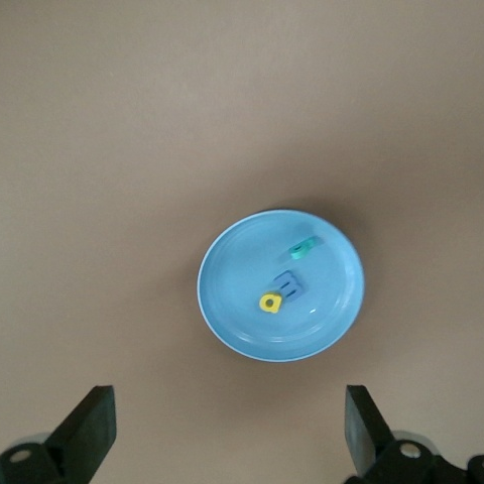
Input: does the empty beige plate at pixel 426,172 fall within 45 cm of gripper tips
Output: This photo doesn't show any empty beige plate.
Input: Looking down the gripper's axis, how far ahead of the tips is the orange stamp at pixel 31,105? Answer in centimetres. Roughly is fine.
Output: I don't see an orange stamp.
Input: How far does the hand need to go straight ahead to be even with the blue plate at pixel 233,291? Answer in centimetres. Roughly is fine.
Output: About 32 cm
